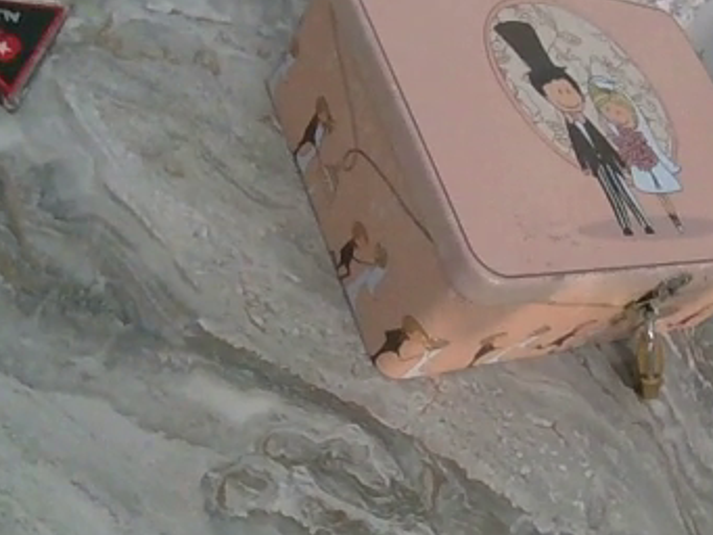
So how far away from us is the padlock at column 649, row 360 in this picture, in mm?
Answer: approx. 398 mm
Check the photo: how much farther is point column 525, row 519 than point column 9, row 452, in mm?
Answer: approx. 72 mm
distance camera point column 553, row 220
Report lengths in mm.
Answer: approx. 330 mm
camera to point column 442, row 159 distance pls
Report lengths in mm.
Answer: approx. 318 mm
